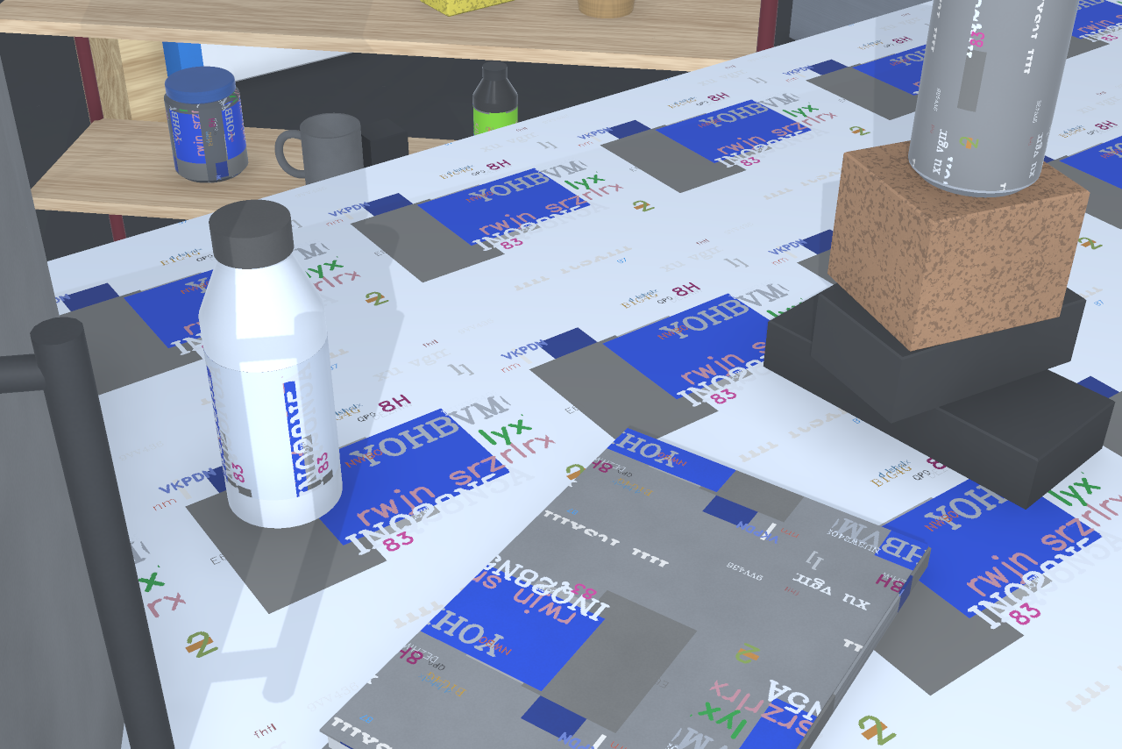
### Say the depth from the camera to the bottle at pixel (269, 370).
~0.541 meters.

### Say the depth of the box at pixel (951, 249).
~0.562 meters.

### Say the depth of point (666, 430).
~0.642 meters.

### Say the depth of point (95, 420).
~0.311 meters.

